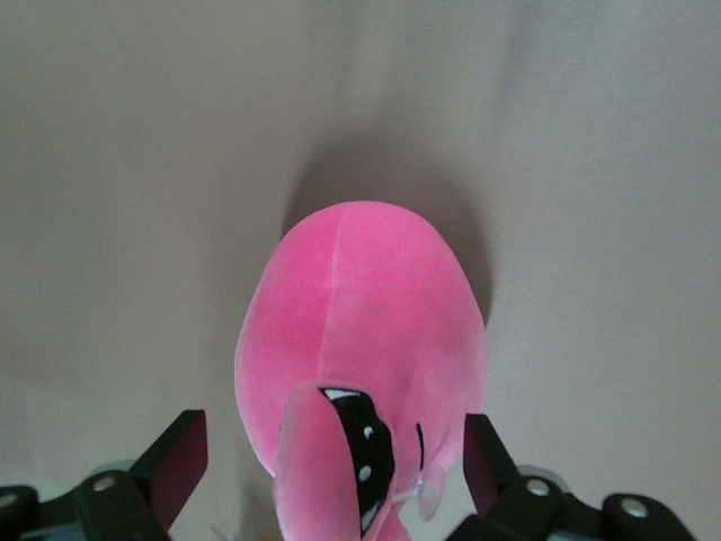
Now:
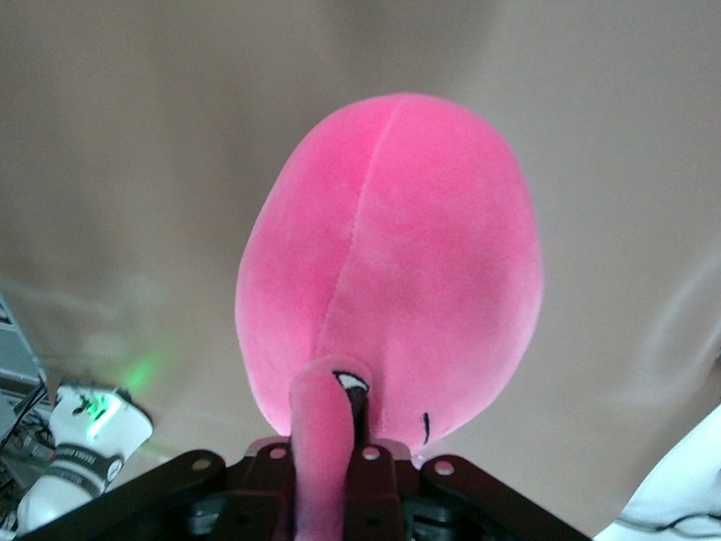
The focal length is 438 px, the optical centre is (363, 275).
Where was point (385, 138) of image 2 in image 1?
moved
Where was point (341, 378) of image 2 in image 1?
moved
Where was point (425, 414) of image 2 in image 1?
moved
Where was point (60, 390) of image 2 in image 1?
out of view
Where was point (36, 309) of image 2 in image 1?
out of view
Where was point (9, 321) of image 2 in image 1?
out of view
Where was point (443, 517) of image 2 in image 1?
on the gripper
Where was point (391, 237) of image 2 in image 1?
moved
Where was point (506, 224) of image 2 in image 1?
moved
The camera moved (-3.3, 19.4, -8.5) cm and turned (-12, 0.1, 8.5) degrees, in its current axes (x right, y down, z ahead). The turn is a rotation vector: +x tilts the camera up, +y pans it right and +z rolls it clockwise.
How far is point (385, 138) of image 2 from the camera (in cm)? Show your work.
Match in image 1: it moved, so can't triangulate
Estimated depth ≈ 18.1 cm
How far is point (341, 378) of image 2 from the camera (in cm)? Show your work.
Match in image 1: it moved, so can't triangulate
Estimated depth ≈ 15.1 cm
